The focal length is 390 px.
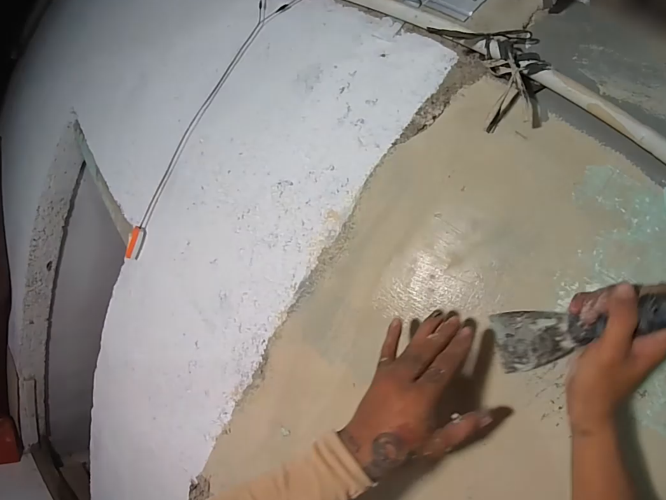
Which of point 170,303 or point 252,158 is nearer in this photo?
point 252,158

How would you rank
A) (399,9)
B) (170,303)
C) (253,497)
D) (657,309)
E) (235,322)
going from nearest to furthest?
(657,309), (253,497), (399,9), (235,322), (170,303)

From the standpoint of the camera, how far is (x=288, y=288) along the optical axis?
0.503 metres

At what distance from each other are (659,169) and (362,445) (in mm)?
406

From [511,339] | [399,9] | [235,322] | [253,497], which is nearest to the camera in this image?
[253,497]

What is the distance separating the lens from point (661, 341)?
21.3cm

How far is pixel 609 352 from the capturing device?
228mm

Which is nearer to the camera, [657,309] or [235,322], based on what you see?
[657,309]

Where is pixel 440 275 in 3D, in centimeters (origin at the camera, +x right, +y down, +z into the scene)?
(11.4, 2.7, 40.8)

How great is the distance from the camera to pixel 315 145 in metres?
0.509

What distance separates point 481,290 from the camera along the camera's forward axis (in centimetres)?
38.6

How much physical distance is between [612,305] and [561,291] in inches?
4.40

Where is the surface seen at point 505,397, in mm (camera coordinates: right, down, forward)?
(176, 156, 363)

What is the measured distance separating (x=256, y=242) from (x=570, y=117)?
427 mm

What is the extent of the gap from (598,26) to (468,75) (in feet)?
0.591

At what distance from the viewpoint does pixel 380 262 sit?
1.452 ft

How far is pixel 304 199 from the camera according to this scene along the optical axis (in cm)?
50.7

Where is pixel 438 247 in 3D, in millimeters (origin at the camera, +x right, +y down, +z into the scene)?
(113, -3, 412)

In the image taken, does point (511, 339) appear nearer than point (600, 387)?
No

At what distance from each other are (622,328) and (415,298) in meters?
0.227

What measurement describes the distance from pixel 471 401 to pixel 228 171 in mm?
470

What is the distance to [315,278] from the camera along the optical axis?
48.4cm

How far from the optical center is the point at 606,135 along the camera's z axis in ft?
1.091
